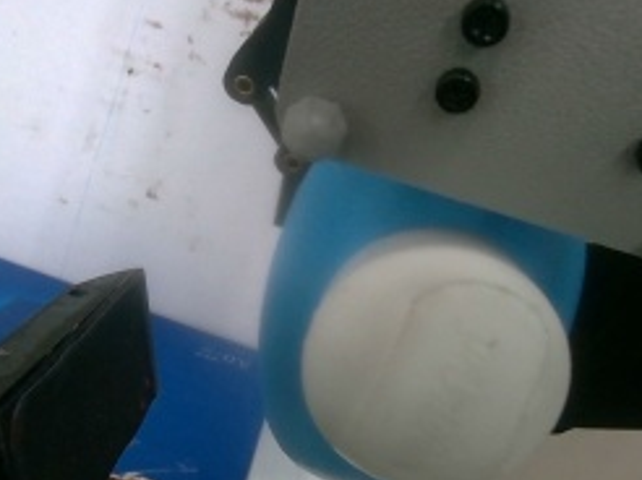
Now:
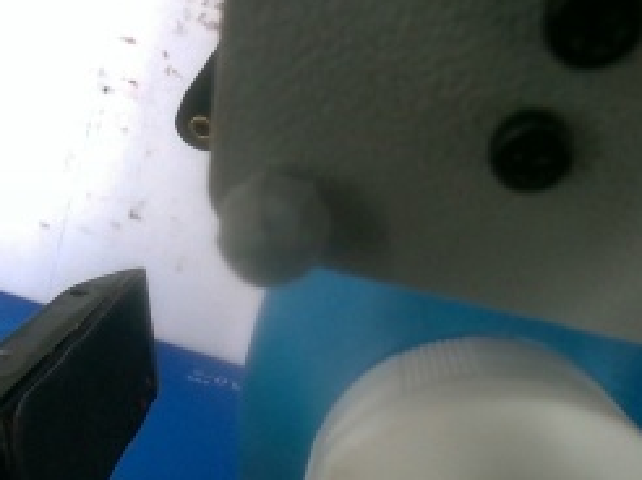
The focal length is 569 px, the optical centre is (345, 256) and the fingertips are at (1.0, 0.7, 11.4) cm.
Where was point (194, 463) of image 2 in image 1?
[204, 429]
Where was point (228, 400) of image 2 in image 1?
[236, 376]
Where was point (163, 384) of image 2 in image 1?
[167, 371]
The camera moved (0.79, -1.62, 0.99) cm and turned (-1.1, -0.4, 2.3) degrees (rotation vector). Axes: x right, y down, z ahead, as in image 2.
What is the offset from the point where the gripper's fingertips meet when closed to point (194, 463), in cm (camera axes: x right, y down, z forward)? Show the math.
Match in image 1: (204, 429)
Lens distortion: small
Corrected for the turn = (204, 429) rotated by (1.1, 0.4, -2.3) degrees = (216, 422)
Disparity in y = 422 - 463 = -41 px
Pixels from centre = 422 - 256 = 166 px
Depth = (focal length * move down - pixels from centre * move ahead) / disparity = (569 * (-1.62) - 166 * 0.99) / (-41) = (-921.78 - 164.34) / (-41) = -1086.12 / (-41) = 26.5 cm
Right of the camera = (x - centre x) * depth / focal length = (194 - 345) * 26.5 / 569 = -7.0 cm
Down from the camera = (y - centre y) * depth / focal length = (463 - 256) * 26.5 / 569 = 9.6 cm
Offset = (right, down, depth) - fingertips = (-7.0, 9.6, 26.5) - (1.0, 0.7, 11.4) = (-8.0, 8.9, 15.1) cm
If I closed now, would that point be between the fingertips? no
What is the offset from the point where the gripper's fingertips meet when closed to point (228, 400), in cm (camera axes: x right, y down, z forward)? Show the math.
Match in image 1: (236, 376)
Lens distortion: small
Corrected for the turn = (236, 376) rotated by (1.1, 0.4, -2.3) degrees = (245, 369)
Disparity in y = 369 - 400 = -31 px
Pixels from centre = 369 - 256 = 113 px
Depth = (focal length * move down - pixels from centre * move ahead) / disparity = (569 * (-1.62) - 113 * 0.99) / (-31) = (-921.78 - 111.87) / (-31) = -1033.65 / (-31) = 33.3 cm
Right of the camera = (x - centre x) * depth / focal length = (228 - 345) * 33.3 / 569 = -6.8 cm
Down from the camera = (y - centre y) * depth / focal length = (400 - 256) * 33.3 / 569 = 8.4 cm
Offset = (right, down, depth) - fingertips = (-6.8, 8.4, 33.3) - (1.0, 0.7, 11.4) = (-7.8, 7.7, 21.9) cm
If I closed now, would that point be between the fingertips? no
